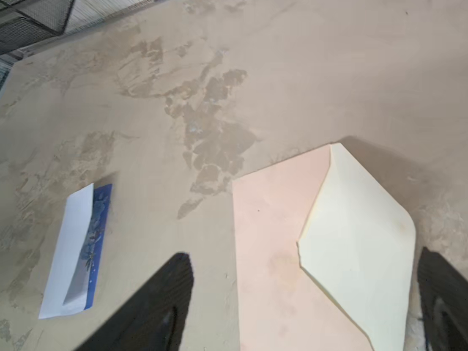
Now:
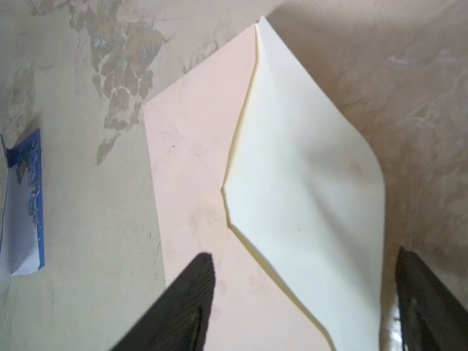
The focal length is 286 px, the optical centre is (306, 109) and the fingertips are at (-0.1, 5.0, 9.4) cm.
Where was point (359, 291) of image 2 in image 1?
[394, 308]
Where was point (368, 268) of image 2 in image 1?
[401, 292]
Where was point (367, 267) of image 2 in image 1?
[401, 292]
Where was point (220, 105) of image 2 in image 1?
[300, 188]
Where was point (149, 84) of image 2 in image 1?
[239, 166]
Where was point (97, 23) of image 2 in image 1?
[194, 116]
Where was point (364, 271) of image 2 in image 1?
[399, 295]
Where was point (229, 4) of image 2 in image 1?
[310, 128]
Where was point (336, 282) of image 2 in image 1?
[378, 302]
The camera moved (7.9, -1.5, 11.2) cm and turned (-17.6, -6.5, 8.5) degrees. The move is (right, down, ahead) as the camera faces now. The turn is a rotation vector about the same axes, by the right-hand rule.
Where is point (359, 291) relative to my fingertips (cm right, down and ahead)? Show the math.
Match in image 1: (394, 308)
Lens distortion: small, but non-square pixels can throw off triangulation
Estimated depth: about 11.1 cm
Right of the camera: about 2.1 cm
Down from the camera: about 6.6 cm
Offset = (right, down, depth) - fingertips = (2.1, 6.6, 11.1) - (-0.1, 5.0, 9.4) = (2.2, 1.6, 1.7) cm
Between the fingers? no
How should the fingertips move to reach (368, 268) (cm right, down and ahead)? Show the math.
Match in image 1: (401, 292)
Lens distortion: small, but non-square pixels can throw off triangulation
Estimated depth: about 11.0 cm
Right of the camera: about 2.4 cm
Down from the camera: about 5.7 cm
Offset = (right, down, depth) - fingertips = (2.4, 5.7, 11.0) - (-0.1, 5.0, 9.4) = (2.5, 0.7, 1.6) cm
Between the fingers? maybe
